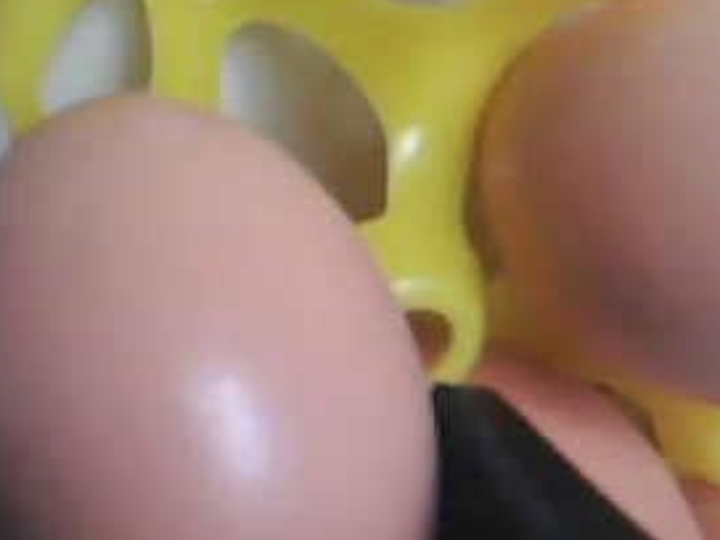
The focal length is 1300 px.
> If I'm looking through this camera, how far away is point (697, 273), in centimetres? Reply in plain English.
Close to 12.1 cm.
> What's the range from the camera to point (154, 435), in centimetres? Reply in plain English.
It's roughly 9.5 cm from the lens.
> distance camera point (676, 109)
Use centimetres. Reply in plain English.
Estimated at 12.0 cm.
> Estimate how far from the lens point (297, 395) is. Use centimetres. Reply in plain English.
About 9.9 cm.
